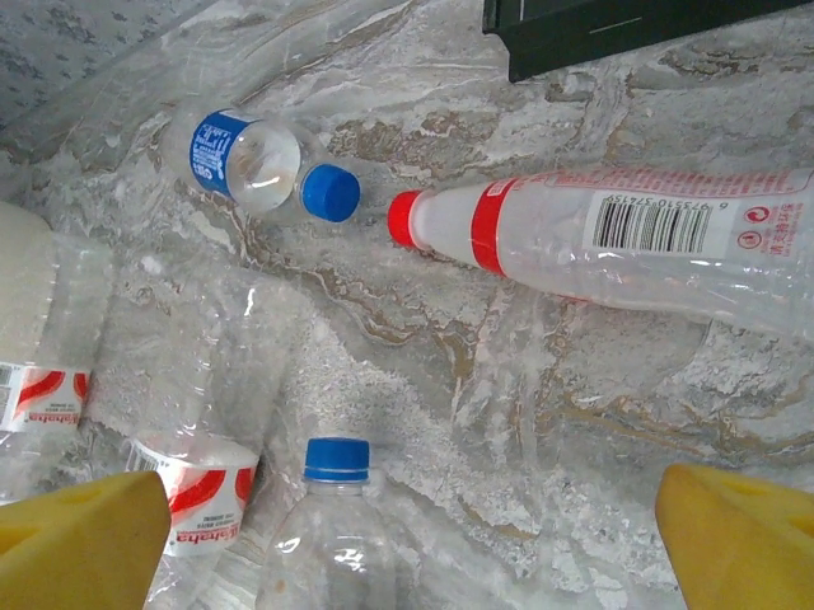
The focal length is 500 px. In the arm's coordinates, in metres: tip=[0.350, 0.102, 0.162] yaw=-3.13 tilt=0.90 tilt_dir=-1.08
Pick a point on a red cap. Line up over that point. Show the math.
Red cap: pixel (400, 210)
Spot straight below the gripper: (584, 480)
Gap right in the picture ≈ -0.067 m
Gap up in the picture ≈ 0.132 m
Picture right, in the arm's axes = (cos(yaw), sin(yaw)) = (cos(-3.13), sin(-3.13)) = (-1.000, -0.012)
Picture up, in the arm's axes = (-sin(yaw), cos(yaw)) = (0.012, -1.000)
Move = gap right × picture right + gap up × picture up = -0.067 × (-1.000, -0.012) + 0.132 × (0.012, -1.000) = (0.069, -0.131) m
New position = tip + move = (0.350, 0.102) + (0.069, -0.131) = (0.419, -0.029) m
Distance to move = √(0.069² + (-0.131)²) = 0.148 m
Lined up before the move (within 0.02 m)? 0.148 ≥ 0.02, so no
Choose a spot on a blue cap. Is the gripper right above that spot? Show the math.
Blue cap: pixel (332, 191)
Spot straight below the gripper: (584, 480)
Gap right in the picture ≈ -0.106 m
Gap up in the picture ≈ 0.152 m
Picture right, in the arm's axes = (cos(yaw), sin(yaw)) = (cos(-3.13), sin(-3.13)) = (-1.000, -0.012)
Picture up, in the arm's axes = (-sin(yaw), cos(yaw)) = (0.012, -1.000)
Move = gap right × picture right + gap up × picture up = -0.106 × (-1.000, -0.012) + 0.152 × (0.012, -1.000) = (0.108, -0.151) m
New position = tip + move = (0.350, 0.102) + (0.108, -0.151) = (0.458, -0.049) m
Distance to move = √(0.108² + (-0.151)²) = 0.186 m
Lined up (within 0.02 m)? 0.186 ≥ 0.02, so no
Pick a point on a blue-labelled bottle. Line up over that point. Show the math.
Blue-labelled bottle: pixel (267, 164)
Spot straight below the gripper: (584, 480)
Gap right in the picture ≈ -0.149 m
Gap up in the picture ≈ 0.180 m
Picture right, in the arm's axes = (cos(yaw), sin(yaw)) = (cos(-3.13), sin(-3.13)) = (-1.000, -0.012)
Picture up, in the arm's axes = (-sin(yaw), cos(yaw)) = (0.012, -1.000)
Move = gap right × picture right + gap up × picture up = -0.149 × (-1.000, -0.012) + 0.180 × (0.012, -1.000) = (0.151, -0.178) m
New position = tip + move = (0.350, 0.102) + (0.151, -0.178) = (0.501, -0.076) m
Distance to move = √(0.151² + (-0.178)²) = 0.233 m
Lined up before the move (within 0.02 m)? 0.233 ≥ 0.02, so no
